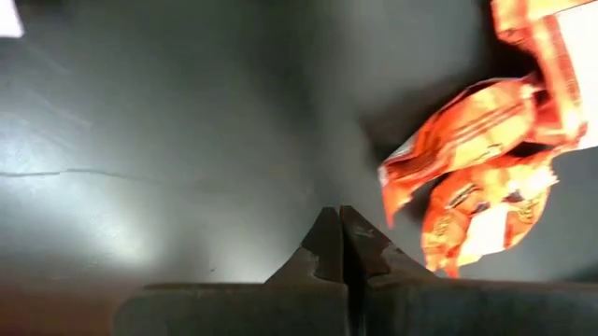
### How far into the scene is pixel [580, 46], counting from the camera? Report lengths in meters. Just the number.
0.090

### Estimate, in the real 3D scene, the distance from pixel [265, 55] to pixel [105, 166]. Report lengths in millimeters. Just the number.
86

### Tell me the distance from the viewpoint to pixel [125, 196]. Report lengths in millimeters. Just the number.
140

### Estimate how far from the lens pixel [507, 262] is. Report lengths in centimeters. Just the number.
19.4

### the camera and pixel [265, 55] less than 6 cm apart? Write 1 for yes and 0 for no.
0

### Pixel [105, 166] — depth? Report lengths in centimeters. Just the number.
13.0

